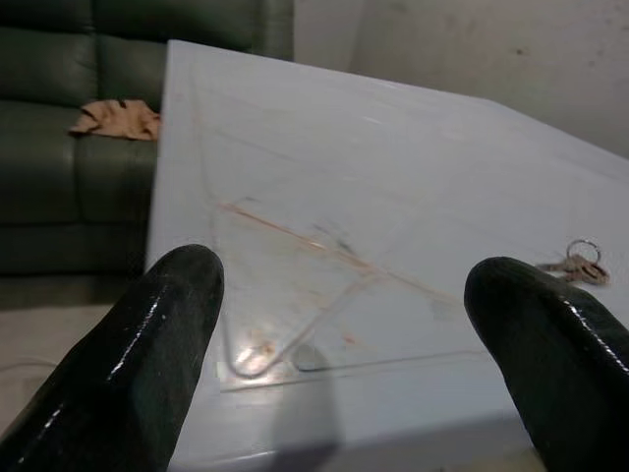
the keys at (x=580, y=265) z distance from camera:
29.1 cm
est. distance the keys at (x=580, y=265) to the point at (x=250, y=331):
24.9 cm
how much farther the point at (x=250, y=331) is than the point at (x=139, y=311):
10.7 cm
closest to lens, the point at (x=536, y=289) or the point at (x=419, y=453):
the point at (x=536, y=289)
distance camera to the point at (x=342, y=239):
25.8 cm
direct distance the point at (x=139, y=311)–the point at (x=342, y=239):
19.5 cm
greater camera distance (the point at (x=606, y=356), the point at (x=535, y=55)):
the point at (x=535, y=55)
